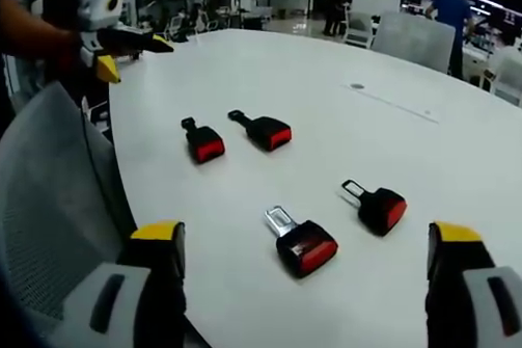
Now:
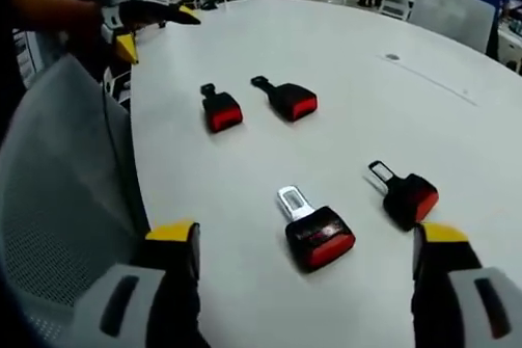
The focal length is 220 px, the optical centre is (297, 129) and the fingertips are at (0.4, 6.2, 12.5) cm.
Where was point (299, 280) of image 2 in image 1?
[291, 286]
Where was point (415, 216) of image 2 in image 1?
[387, 224]
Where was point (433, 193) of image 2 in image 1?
[401, 202]
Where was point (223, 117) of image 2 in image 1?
[207, 149]
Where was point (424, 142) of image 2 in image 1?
[390, 161]
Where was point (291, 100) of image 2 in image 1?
[267, 131]
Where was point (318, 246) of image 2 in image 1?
[307, 254]
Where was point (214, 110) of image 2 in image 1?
[198, 143]
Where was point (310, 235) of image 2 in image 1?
[299, 245]
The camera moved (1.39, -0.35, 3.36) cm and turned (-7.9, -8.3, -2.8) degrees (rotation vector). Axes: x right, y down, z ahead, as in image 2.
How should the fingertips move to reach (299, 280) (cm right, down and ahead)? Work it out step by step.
Same point in image 1: (291, 286)
Lens distortion: too large to triangulate
Depth by eye ≈ 15.7 cm
Right of the camera ≈ 0.2 cm
Down from the camera ≈ 13.0 cm
From the fingertips = (right, down, depth) − fingertips = (0.2, 13.0, 15.7) − (0.4, 6.2, 12.5) = (-0.2, 6.8, 3.2) cm
Would the fingertips close on that exact spot? no
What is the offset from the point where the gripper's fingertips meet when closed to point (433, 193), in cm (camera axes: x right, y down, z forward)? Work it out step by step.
Same point in image 1: (401, 202)
Lens distortion: significant, but it mostly cancels in the depth
Corrected for the turn = (401, 202) rotated by (7.9, 8.3, 2.8) degrees = (435, 180)
Shift in y = 180 − 193 = -13 px
Pixels from centre = 180 − 129 = 51 px
Depth = (focal length × move down − pixels from centre × move ahead) ÷ shift = (220 × (-0.35) − 51 × 3.36) ÷ (-13) = (-77 − 171.36) ÷ (-13) = -248.36 ÷ (-13) = 19.1 cm
Right of the camera ≈ 14.2 cm
Down from the camera ≈ 6.7 cm
From the fingertips = (right, down, depth) − fingertips = (14.2, 6.7, 19.1) − (0.4, 6.2, 12.5) = (13.8, 0.5, 6.6) cm
Would the fingertips close on that exact spot? no
